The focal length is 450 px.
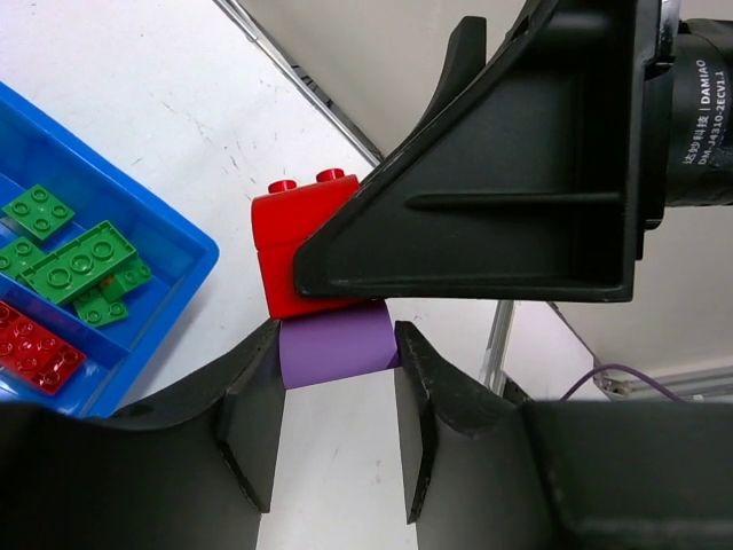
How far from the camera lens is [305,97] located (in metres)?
0.576

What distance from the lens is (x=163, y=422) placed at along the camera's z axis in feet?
0.214

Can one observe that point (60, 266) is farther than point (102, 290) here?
No

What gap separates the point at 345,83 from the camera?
2.131 ft

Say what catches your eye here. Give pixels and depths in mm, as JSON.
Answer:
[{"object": "purple lego", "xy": [333, 346], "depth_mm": 127}, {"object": "red lego", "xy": [288, 254], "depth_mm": 121}]

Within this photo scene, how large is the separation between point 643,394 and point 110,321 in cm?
82.9

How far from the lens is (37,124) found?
0.278m

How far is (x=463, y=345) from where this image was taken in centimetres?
60.2

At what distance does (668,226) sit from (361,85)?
46.7cm

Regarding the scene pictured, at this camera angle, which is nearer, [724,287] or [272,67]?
[272,67]

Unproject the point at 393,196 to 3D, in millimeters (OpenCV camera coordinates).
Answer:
(9, -20, 111)

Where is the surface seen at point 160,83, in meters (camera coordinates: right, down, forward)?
(-0.197, -0.196, 0.445)

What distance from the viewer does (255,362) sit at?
10.4 cm

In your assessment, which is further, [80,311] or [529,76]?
[80,311]

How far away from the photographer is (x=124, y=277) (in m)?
0.324

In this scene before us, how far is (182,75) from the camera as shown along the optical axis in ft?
1.527

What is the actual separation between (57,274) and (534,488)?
33.9 cm

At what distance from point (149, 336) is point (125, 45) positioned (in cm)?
32.2
